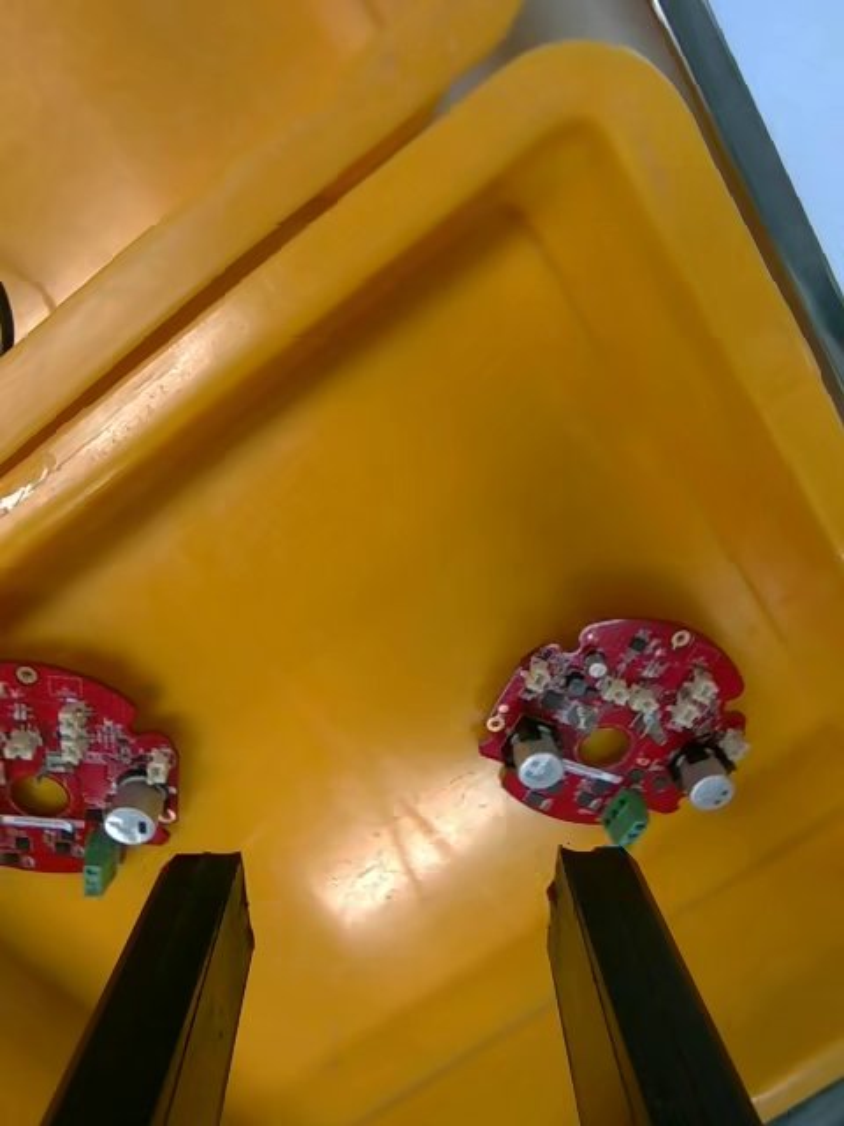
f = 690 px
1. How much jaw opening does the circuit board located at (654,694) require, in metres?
0.088 metres
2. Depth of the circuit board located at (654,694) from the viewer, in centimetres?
23.8 centimetres
